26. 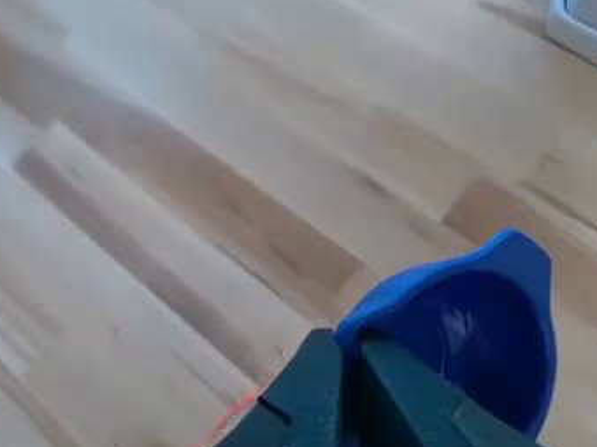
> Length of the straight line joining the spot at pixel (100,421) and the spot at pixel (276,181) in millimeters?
Approximately 170 millimeters.
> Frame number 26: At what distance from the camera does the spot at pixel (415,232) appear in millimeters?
Estimated at 320 millimeters.
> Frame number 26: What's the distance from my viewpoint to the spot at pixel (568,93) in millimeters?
It's 337 millimeters away.
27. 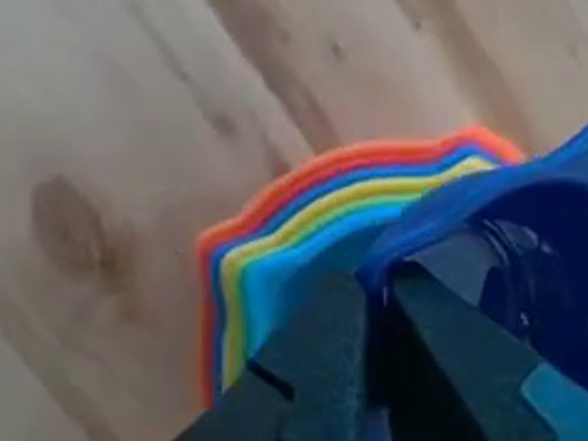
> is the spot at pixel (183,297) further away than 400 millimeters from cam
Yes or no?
no
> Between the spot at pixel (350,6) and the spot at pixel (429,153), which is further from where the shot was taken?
The spot at pixel (350,6) is deeper.
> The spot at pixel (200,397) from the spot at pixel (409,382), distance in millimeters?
About 148 millimeters, straight-line.
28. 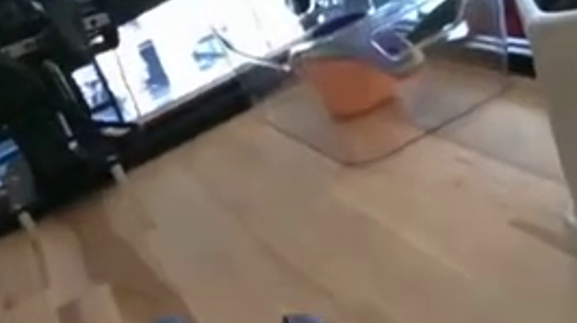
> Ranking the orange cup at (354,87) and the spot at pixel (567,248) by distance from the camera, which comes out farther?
The orange cup at (354,87) is more distant.
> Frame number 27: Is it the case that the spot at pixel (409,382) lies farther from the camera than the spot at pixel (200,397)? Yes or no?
no
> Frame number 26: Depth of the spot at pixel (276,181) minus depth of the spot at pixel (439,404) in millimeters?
It's 273 millimeters deeper.
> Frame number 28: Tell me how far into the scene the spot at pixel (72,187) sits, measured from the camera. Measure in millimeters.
Around 718 millimeters.
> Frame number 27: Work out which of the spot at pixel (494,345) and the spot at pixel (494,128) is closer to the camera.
The spot at pixel (494,345) is closer.
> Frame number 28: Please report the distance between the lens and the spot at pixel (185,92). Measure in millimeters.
837 millimeters.
